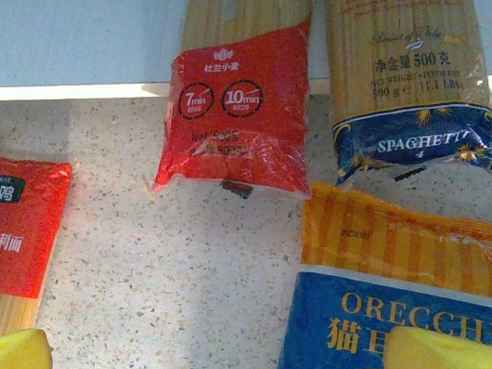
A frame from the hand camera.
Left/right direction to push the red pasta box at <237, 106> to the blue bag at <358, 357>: right.
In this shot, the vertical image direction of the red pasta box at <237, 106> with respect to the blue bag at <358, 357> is up.
